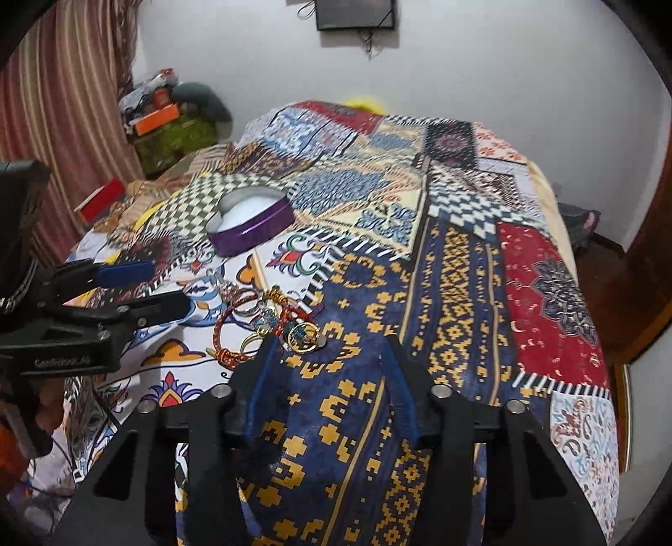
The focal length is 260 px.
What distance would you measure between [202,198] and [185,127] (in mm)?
1393

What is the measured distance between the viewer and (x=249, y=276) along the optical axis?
19.8 cm

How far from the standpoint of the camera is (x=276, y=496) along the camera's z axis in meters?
0.072

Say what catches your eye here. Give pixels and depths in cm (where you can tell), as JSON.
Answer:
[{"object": "patchwork bedspread", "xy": [462, 273], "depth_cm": 20.5}, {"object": "gold ring", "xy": [303, 334]}, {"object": "red cord bracelet", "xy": [235, 335]}]

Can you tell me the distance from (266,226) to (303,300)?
12.9 cm

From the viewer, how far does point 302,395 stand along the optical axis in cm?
11.5

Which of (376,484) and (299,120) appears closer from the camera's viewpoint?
(376,484)

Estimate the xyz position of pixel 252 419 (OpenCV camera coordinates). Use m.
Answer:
(-0.022, 0.043, 0.067)

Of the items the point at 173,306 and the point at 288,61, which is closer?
the point at 173,306

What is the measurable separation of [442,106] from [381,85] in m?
0.333

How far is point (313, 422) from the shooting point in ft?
0.329

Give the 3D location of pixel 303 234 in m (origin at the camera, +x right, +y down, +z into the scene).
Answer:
(-0.020, -0.037, 0.225)

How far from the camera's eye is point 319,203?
307mm

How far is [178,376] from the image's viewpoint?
12.1 cm

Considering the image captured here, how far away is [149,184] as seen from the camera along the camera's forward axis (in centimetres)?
82.8

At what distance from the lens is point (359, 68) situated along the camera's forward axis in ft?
3.359

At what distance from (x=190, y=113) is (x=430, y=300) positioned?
1756 millimetres

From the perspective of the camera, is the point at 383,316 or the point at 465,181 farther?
the point at 465,181
